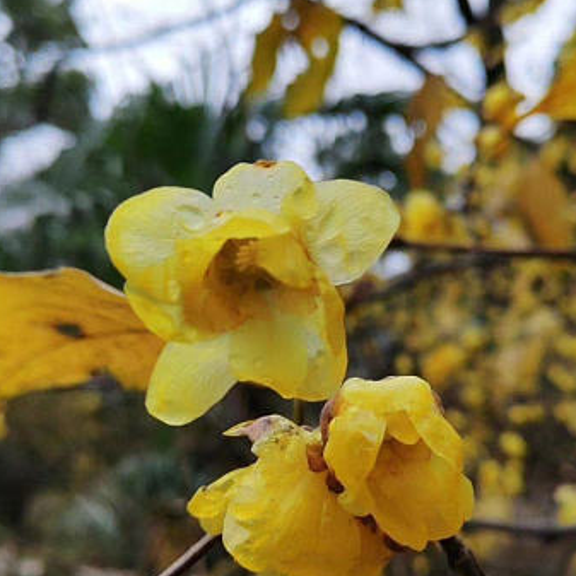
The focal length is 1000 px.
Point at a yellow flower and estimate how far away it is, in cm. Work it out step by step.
Pixel: (246, 279)
Opposite edges: (158, 334), (387, 197)
Apparent span = √((387 - 158)² + (334 - 197)²) = 267 px
Actual span ≈ 2.5 cm
Distance = focal length · actual span / apparent span = 1000 · 2.5 / 267 = 9.4 cm
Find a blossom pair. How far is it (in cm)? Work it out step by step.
Pixel: (339, 493)
Opposite edges: (226, 547), (455, 431)
Apparent span = √((455 - 226)² + (547 - 431)²) = 257 px
Actual span ≈ 2.3 cm
Distance = focal length · actual span / apparent span = 1000 · 2.3 / 257 = 8.9 cm
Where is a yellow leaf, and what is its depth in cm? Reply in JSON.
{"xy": [57, 334], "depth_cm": 12.0}
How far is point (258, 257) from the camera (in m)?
0.09
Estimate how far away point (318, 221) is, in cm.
9.4
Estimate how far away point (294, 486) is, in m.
0.09
